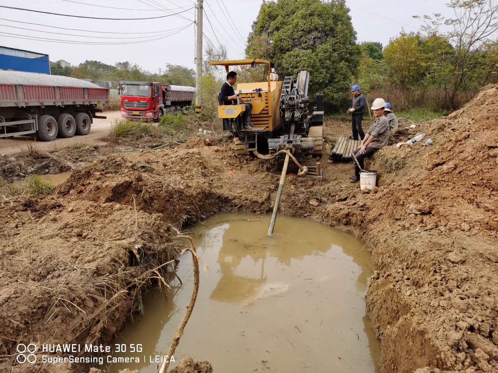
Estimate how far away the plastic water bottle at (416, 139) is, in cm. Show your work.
Opposite edges: (406, 144), (425, 134)
Real size ≈ 41.2 cm
Size in the image = √((425 - 406)² + (144 - 134)²) = 21 px
Focal length ≈ 330 px
Distance = focal length · real size / size in the image = 330 · 41.2 / 21 = 647.4 cm
